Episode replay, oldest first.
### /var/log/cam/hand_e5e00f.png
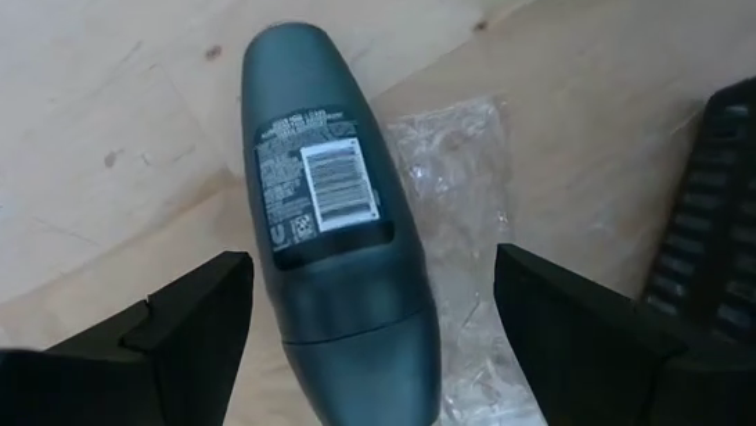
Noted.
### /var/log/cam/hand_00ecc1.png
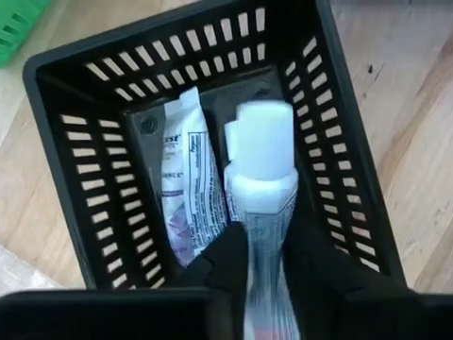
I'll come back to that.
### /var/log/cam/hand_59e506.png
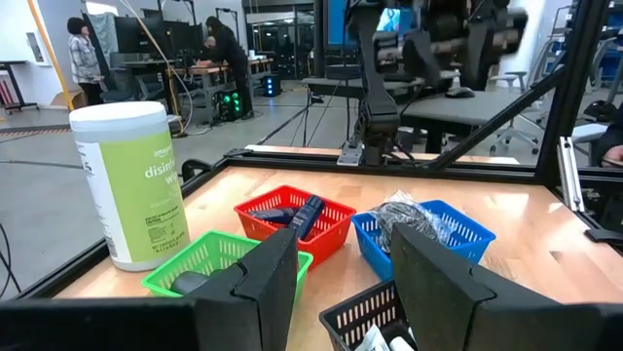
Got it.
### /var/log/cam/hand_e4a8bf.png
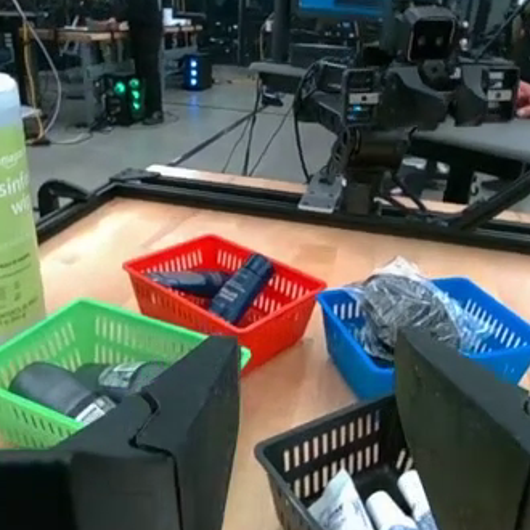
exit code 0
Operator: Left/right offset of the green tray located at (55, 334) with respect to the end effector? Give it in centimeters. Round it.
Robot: 17 centimetres to the left
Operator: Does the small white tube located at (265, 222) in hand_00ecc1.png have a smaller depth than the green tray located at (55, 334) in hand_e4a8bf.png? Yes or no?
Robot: Yes
